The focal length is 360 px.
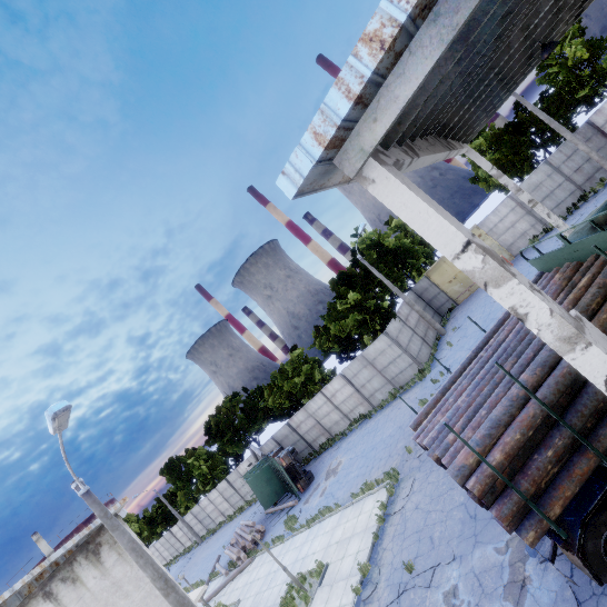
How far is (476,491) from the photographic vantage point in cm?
618

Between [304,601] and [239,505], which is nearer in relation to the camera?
[304,601]

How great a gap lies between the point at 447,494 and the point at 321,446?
809 inches

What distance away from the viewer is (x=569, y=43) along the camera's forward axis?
2266cm

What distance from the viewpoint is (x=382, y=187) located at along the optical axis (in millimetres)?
3874

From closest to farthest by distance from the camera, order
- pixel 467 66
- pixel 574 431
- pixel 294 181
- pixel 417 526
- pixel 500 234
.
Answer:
pixel 294 181 → pixel 467 66 → pixel 574 431 → pixel 417 526 → pixel 500 234

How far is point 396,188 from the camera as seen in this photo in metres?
3.81

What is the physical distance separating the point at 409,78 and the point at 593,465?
693 cm

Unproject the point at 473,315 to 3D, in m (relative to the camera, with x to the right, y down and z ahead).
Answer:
(11.94, 0.75, 24.98)

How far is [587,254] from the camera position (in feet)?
26.3

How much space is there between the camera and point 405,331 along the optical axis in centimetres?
2640

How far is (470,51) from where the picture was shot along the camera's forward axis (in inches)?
175

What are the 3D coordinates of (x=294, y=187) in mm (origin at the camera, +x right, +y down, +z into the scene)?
(-95, -1213, 3625)

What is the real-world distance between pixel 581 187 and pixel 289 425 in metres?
29.1

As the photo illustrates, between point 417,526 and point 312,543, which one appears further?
point 312,543

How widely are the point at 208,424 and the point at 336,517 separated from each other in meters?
26.9

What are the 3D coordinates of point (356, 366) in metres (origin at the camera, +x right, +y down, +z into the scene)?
(4.05, 4.71, 27.43)

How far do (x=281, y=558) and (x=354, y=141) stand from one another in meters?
23.4

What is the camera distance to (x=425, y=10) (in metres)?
2.80

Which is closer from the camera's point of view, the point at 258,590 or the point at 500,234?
the point at 258,590

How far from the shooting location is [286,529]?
23537 mm

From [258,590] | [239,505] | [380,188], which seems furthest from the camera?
[239,505]

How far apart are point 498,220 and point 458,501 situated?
71.3 feet
